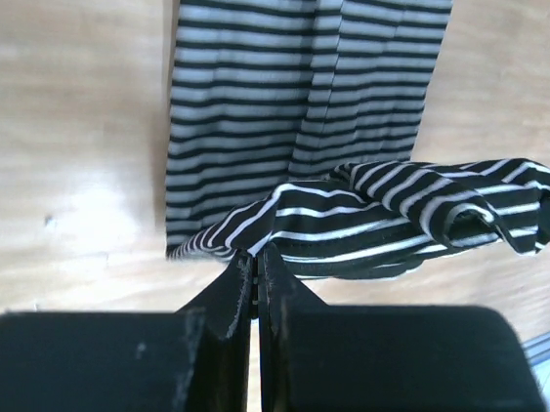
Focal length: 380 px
- which nearer the spot at (277, 197) or the spot at (60, 110): the spot at (277, 197)
- measured distance the spot at (246, 309) to the spot at (123, 144): 15.1 centimeters
- Distance (the spot at (497, 12), the spot at (156, 20)): 25.6 centimeters
- nearer the camera, the spot at (123, 144) or the spot at (497, 12): the spot at (123, 144)
- camera-to-spot at (42, 176) distance: 18.7 centimeters
- the spot at (156, 20) z-depth: 18.3 centimeters
